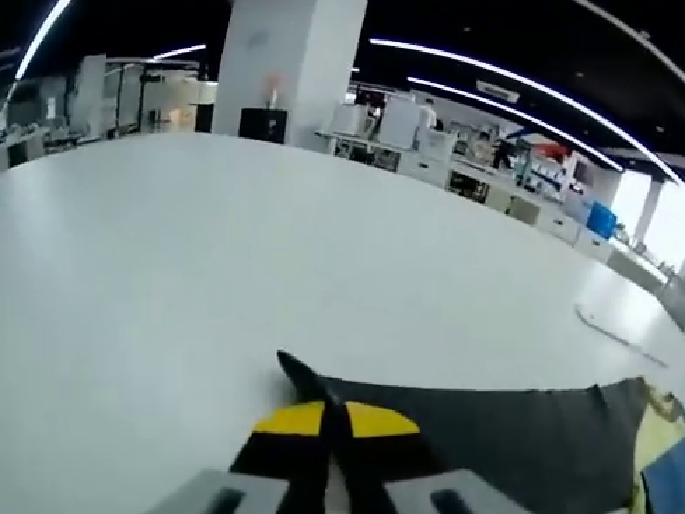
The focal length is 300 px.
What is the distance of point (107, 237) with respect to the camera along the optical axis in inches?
10.96

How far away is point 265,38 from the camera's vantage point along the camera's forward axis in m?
2.094

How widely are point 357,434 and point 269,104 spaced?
2.619 m

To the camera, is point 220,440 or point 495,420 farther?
point 495,420

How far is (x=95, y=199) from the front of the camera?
37.4 centimetres

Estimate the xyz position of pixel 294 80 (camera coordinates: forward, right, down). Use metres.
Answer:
(2.201, -0.392, -1.530)

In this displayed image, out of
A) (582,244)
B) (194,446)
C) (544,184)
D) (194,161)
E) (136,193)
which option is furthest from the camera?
(544,184)

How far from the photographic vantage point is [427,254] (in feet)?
1.360

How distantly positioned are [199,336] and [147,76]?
6.266 meters

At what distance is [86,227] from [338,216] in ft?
1.274

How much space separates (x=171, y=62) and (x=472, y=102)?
6355 millimetres

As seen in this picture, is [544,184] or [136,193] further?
[544,184]

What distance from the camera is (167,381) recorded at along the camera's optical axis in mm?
150

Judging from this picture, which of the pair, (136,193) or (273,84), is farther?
(273,84)

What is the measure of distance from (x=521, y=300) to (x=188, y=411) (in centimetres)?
40.5

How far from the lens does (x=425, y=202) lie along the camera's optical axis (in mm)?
708

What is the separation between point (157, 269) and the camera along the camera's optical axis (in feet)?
0.817

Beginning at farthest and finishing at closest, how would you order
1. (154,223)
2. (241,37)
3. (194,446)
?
(241,37) → (154,223) → (194,446)

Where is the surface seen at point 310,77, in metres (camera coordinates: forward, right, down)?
(2.291, -0.272, -1.614)

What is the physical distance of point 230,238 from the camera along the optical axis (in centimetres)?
33.4

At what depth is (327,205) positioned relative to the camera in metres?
0.513

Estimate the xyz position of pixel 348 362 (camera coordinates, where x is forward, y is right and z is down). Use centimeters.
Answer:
(20.4, 0.4, 7.5)

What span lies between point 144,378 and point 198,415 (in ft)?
0.151
